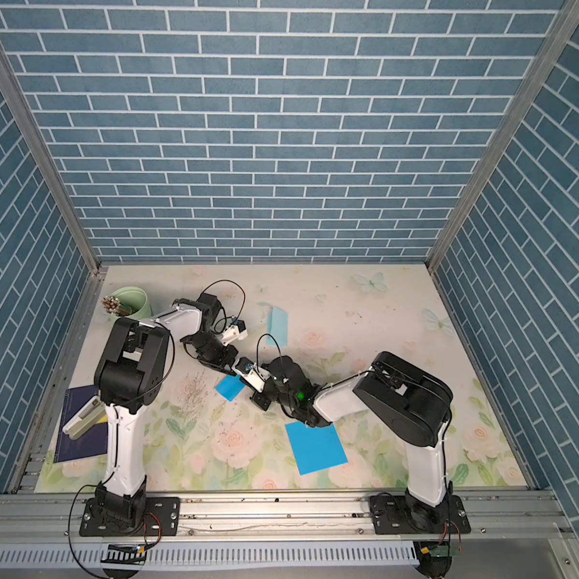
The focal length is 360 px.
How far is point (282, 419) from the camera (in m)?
0.89
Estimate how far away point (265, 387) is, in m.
0.85
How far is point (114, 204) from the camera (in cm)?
108.5
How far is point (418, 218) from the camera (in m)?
1.13
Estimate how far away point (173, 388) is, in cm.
93.7
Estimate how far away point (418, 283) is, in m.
1.21
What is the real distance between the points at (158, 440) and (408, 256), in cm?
100.6
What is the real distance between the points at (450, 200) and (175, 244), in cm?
87.9
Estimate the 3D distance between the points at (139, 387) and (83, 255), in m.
0.81
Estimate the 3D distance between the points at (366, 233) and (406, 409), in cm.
76.9
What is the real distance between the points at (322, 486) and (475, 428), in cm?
41.4
